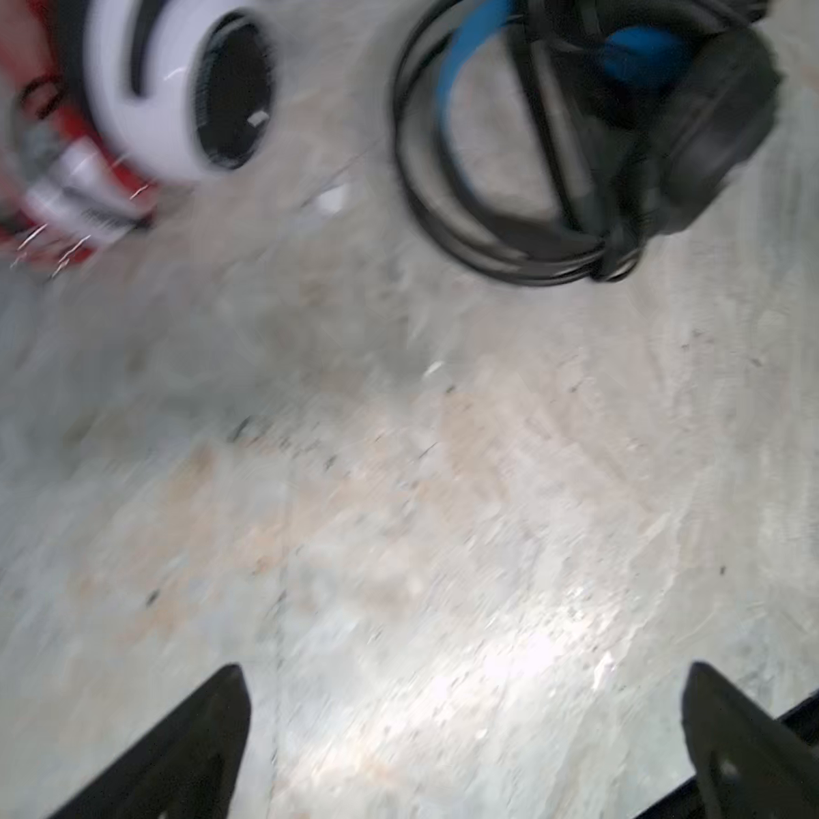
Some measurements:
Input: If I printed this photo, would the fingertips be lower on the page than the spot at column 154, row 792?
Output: no
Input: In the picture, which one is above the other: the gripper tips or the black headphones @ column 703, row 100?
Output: the black headphones @ column 703, row 100
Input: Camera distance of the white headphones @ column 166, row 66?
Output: 0.187 meters
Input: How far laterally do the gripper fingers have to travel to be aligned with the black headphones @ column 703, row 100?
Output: right by 0.127 meters
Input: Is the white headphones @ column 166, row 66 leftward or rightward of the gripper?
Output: left
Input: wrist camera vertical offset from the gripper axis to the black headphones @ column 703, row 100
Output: up by 0.120 meters
